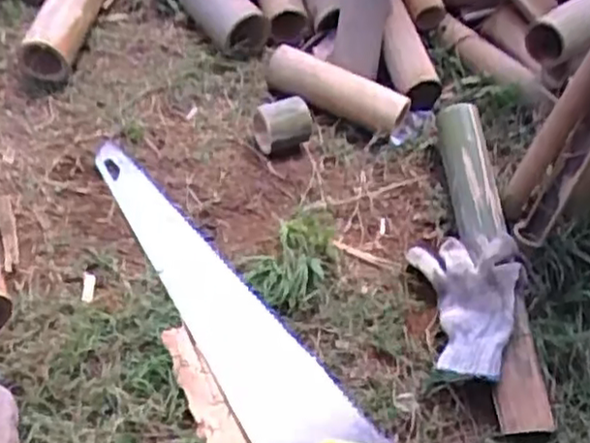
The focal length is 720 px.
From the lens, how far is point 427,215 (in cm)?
90.1

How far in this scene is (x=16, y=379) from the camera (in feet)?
2.358

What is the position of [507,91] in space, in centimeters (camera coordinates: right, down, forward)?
(29.2, -17.9, 97.9)

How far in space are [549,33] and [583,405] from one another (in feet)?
1.459

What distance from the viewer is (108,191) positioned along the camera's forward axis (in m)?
0.860

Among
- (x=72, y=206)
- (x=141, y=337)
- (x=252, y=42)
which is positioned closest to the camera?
(x=141, y=337)

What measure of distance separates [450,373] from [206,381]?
25.8 centimetres

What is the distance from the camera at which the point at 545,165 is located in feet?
2.714

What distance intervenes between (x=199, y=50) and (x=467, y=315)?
1.746 feet

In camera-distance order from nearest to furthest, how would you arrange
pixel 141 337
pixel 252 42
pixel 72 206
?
1. pixel 141 337
2. pixel 72 206
3. pixel 252 42

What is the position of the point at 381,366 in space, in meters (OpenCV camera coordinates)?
(0.095, 0.160, 0.798)

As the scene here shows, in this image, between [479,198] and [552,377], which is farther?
[479,198]

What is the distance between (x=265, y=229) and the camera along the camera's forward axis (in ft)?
2.792

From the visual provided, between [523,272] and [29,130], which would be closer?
[523,272]

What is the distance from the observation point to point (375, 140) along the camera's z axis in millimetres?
938

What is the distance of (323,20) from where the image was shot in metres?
1.071

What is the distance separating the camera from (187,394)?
2.425 feet

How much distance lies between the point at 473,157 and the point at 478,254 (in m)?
0.142

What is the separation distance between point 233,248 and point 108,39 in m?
0.434

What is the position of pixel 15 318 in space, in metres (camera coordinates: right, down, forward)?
(-0.286, 0.099, 0.756)

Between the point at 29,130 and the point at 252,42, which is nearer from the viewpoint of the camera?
the point at 29,130

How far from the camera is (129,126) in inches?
36.70

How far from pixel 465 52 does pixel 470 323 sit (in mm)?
448
